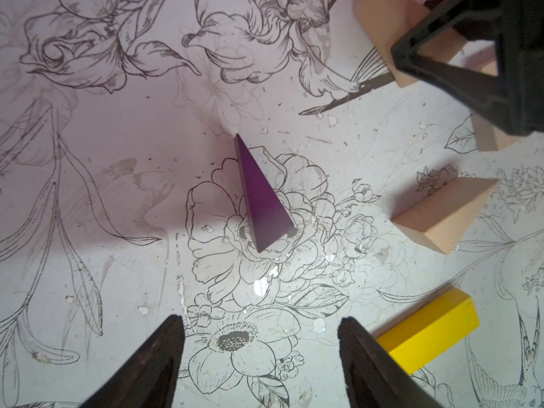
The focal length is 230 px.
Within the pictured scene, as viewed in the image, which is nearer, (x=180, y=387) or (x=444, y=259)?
(x=180, y=387)

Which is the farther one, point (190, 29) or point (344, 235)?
point (344, 235)

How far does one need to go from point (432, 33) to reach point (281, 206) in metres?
0.112

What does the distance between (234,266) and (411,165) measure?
15.0 centimetres

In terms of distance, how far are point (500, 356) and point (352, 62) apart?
28.6 cm

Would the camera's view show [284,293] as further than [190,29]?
Yes

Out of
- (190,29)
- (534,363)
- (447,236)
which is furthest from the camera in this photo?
(534,363)

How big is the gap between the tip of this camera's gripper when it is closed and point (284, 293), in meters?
0.077

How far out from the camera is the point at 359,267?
0.181 m

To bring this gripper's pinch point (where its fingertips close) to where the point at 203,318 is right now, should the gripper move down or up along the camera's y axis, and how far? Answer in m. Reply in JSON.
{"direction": "down", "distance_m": 0.026}

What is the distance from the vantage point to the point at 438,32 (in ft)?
0.371

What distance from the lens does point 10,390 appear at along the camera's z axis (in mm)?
140

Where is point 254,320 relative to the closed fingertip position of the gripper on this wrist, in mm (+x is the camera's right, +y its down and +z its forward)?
(-10, 31, 72)

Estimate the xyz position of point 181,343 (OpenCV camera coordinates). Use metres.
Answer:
(-0.037, 0.053, 0.092)

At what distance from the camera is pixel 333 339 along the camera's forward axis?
18.6 cm

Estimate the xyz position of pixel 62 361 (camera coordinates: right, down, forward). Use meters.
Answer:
(-0.136, 0.096, 0.144)

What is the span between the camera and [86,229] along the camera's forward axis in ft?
0.447

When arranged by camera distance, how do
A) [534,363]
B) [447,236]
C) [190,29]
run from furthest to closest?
1. [534,363]
2. [447,236]
3. [190,29]

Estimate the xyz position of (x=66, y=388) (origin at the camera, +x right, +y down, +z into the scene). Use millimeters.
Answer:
(-136, 114, 147)

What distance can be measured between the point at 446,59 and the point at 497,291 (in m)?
0.198

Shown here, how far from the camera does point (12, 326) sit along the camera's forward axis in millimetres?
135

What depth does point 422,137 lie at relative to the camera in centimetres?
17.6

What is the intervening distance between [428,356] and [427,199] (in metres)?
0.118

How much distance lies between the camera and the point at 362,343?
0.254 ft

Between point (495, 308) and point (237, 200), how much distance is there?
25.3 cm

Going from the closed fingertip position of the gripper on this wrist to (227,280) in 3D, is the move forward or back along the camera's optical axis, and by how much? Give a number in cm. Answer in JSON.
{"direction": "forward", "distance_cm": 6.4}

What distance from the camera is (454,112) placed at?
0.178m
